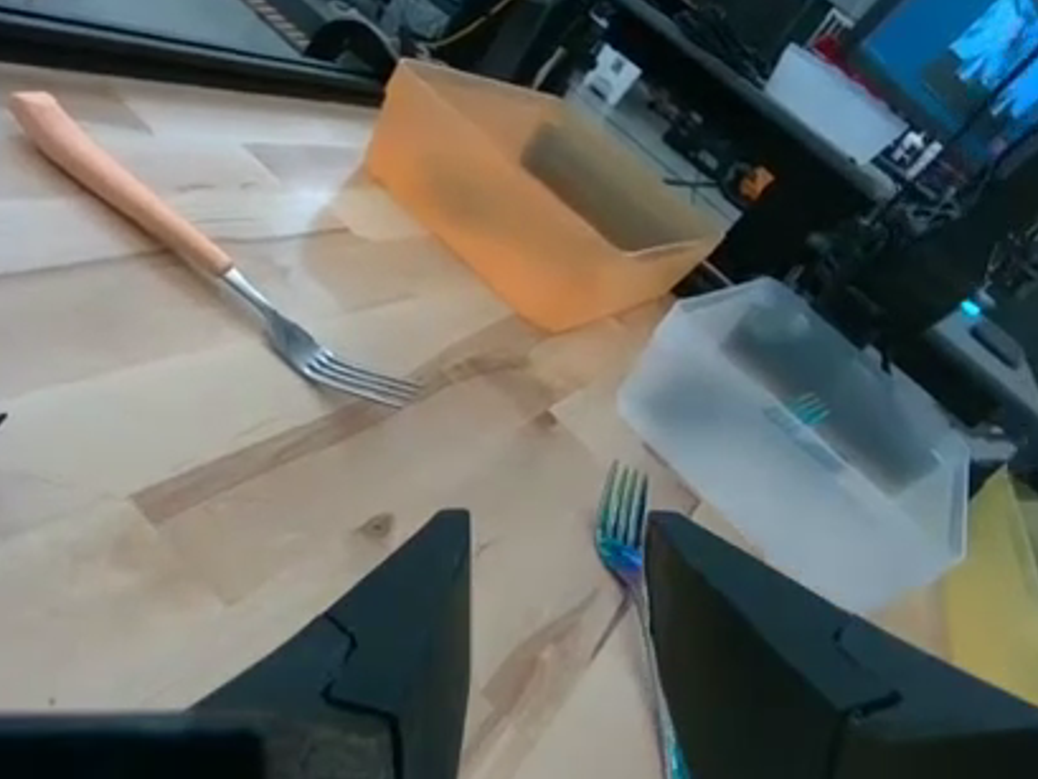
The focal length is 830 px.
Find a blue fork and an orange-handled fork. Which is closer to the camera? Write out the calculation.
Blue fork: pixel (623, 503), depth ≈ 38.4 cm
Orange-handled fork: pixel (64, 143), depth ≈ 32.5 cm
Comparison: 32.5 < 38.4
Answer: orange-handled fork
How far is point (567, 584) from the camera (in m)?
0.316
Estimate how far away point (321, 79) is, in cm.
55.0
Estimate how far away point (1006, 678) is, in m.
0.414
